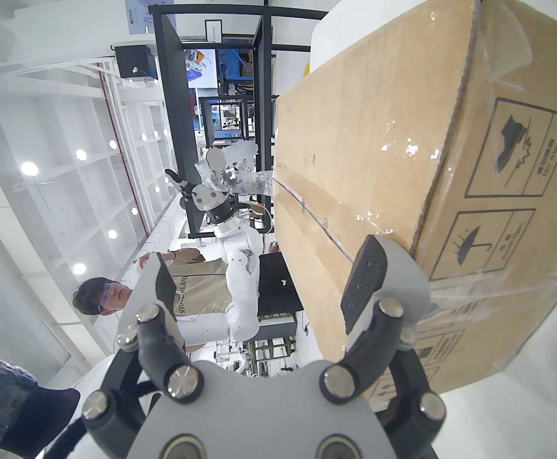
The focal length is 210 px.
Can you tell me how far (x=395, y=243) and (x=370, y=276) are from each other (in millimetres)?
20

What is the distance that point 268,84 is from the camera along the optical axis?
730mm

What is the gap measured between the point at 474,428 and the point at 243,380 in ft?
1.08

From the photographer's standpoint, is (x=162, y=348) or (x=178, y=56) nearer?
(x=162, y=348)

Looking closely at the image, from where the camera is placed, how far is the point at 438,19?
70mm

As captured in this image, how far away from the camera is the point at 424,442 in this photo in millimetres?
52

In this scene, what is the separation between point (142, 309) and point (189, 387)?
4.0 cm

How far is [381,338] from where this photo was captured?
6.6cm

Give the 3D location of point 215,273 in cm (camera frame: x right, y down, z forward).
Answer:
(-29.4, 23.4, 104.3)

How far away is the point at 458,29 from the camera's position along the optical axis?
0.07 m

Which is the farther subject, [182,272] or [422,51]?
[182,272]

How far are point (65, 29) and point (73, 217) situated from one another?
280.6cm

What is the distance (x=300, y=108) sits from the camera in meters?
0.23

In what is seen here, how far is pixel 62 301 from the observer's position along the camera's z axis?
2.87 m

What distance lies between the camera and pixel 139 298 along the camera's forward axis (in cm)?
8.6

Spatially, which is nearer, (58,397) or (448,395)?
(448,395)

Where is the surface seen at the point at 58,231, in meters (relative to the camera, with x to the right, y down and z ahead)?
(-3.400, 0.077, 3.130)
